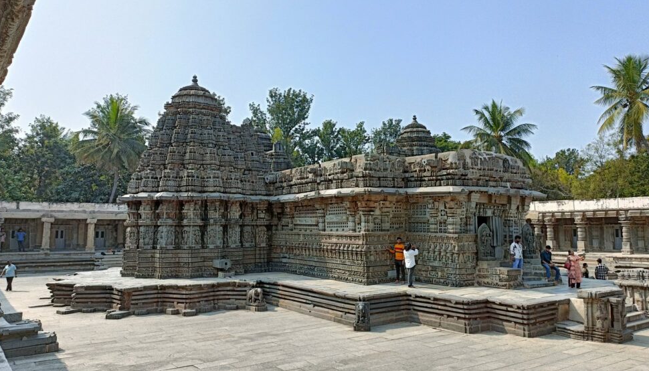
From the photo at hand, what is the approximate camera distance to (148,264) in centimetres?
1460

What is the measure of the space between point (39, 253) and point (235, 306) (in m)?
17.0

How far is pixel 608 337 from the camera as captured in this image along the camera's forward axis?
836cm

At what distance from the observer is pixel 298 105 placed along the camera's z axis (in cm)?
3811

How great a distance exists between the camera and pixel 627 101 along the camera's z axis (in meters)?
21.3

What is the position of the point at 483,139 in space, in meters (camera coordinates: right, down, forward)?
(9.53, -2.75, 27.56)

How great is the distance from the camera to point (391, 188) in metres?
12.4

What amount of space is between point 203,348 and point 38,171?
32449 millimetres

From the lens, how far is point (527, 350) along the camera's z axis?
25.7 ft

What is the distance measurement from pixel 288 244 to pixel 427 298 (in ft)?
20.9

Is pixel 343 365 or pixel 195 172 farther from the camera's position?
pixel 195 172

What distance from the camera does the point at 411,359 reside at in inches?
292

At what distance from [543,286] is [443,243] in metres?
2.59

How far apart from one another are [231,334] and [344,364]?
319 cm

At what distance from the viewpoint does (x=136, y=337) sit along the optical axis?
9.26 metres

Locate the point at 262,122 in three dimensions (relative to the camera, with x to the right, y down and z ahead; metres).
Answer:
(-5.16, -5.22, 38.34)

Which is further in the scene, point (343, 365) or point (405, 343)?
point (405, 343)

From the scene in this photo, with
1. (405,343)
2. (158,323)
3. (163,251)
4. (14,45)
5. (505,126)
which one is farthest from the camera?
(505,126)

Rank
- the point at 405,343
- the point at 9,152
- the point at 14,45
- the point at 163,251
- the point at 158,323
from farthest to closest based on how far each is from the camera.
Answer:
the point at 9,152
the point at 163,251
the point at 158,323
the point at 405,343
the point at 14,45

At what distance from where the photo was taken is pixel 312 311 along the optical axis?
1123cm

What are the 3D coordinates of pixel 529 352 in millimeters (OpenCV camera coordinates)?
(3445, 2803, 7727)

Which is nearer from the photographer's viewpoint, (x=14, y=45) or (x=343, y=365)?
(x=14, y=45)

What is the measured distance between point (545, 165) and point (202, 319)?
40.2m
